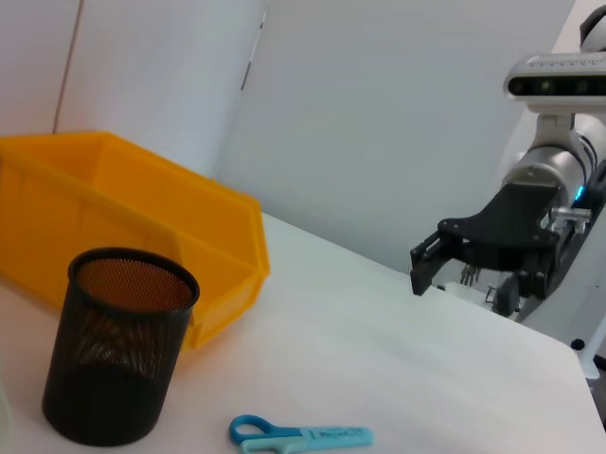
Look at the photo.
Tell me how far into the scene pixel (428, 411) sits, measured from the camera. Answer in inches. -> 21.0 inches
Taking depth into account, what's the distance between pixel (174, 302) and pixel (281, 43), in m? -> 0.540 meters
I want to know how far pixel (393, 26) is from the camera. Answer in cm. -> 79.1 centimeters
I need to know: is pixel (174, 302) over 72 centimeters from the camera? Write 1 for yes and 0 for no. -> 0
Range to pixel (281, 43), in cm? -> 83.7 centimeters
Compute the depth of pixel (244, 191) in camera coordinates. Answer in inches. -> 36.1 inches
